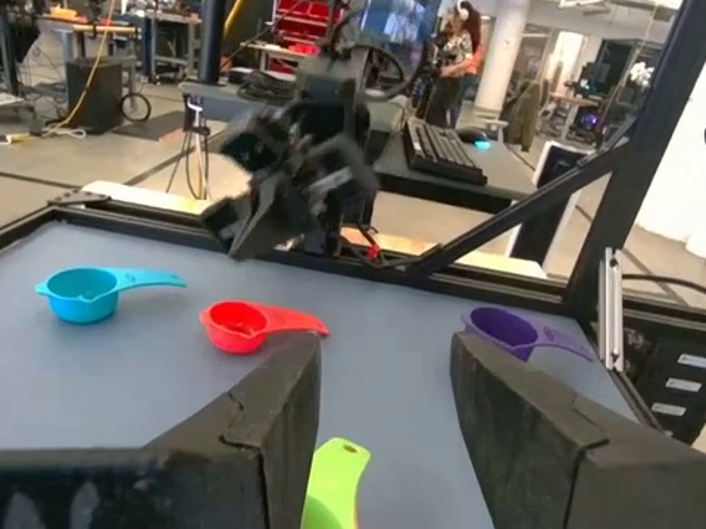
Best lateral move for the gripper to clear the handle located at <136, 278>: right.
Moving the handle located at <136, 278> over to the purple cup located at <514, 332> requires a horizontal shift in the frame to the right.
